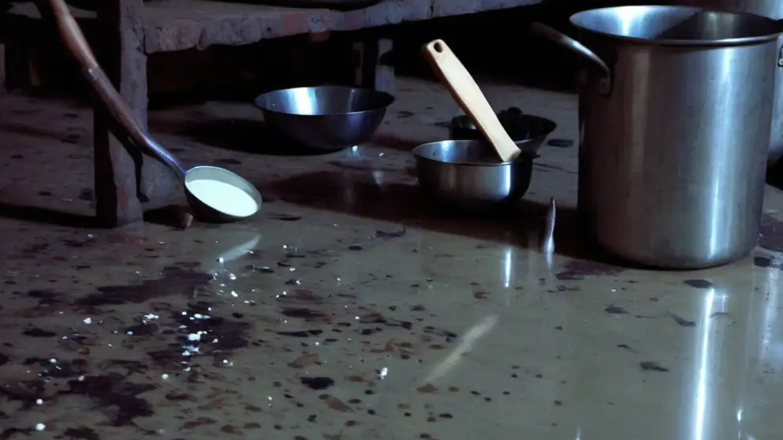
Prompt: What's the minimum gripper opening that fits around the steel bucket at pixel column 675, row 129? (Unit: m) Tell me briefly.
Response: It measures about 0.24 m.

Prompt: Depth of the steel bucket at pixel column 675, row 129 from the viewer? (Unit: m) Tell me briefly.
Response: 2.31 m.

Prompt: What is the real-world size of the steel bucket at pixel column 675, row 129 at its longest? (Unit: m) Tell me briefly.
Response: I'd say 0.34 m.

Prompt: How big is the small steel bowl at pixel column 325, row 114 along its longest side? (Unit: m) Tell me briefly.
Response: 0.19 m end to end.

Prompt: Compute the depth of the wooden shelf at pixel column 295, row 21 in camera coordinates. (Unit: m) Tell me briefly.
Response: Roughly 2.66 m from the viewpoint.

